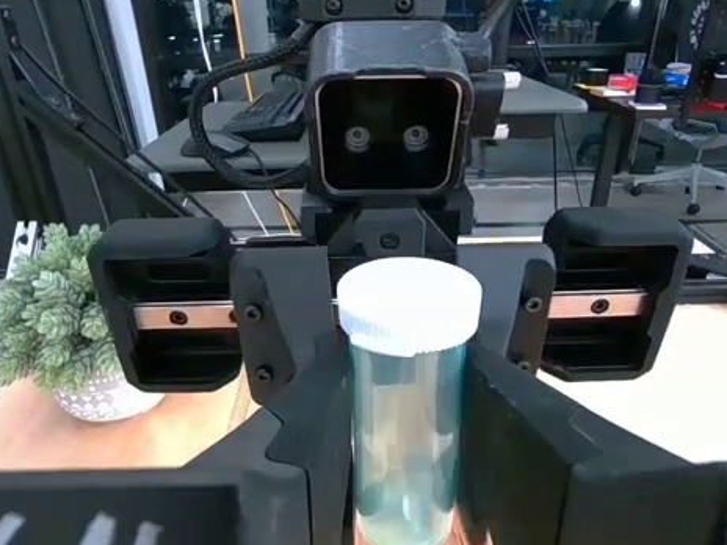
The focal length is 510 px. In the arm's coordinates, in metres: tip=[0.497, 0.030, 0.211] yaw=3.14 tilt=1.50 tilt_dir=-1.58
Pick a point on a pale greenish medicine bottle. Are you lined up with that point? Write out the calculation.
Pale greenish medicine bottle: pixel (409, 298)
Spot straight below the gripper: (415, 361)
Gap right in the image ~ -0.002 m
Gap up in the image ~ -0.005 m, ignoring height (the point only appears above the landing spot because of the viewpoint)
Image right, in the arm's axes = (cos(yaw), sin(yaw)) = (cos(3.14), sin(3.14)) = (-1.000, 0.002)
Image up, in the arm's axes = (-sin(yaw), cos(yaw)) = (-0.002, -1.000)
Move = gap right * image right + gap up * image up = -0.002 * (-1.000, 0.002) + (-0.005) * (-0.002, -1.000) = (0.002, 0.005) m
Goal = tip + move = (0.497, 0.030) + (0.002, 0.005) = (0.499, 0.035) m
Distance to move = sqrt(0.002**2 + 0.005**2) = 0.005 m
Lined up (within 0.02 m)? 0.005 < 0.02, so yes
